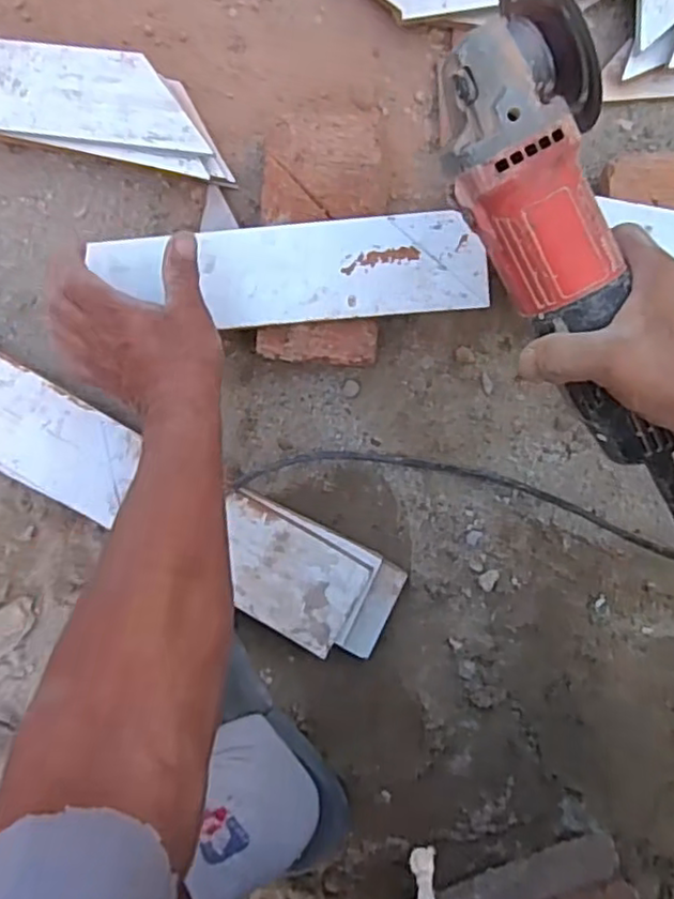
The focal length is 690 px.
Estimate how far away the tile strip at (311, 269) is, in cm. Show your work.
Edge pixels: (101, 279), (484, 249)
Physical size ≈ 28.4 cm
Apparent size = √((484 - 101)² + (279 - 249)²) = 384 px
Distance = focal length · physical size / apparent size = 690 · 28.4 / 384 = 51.0 cm
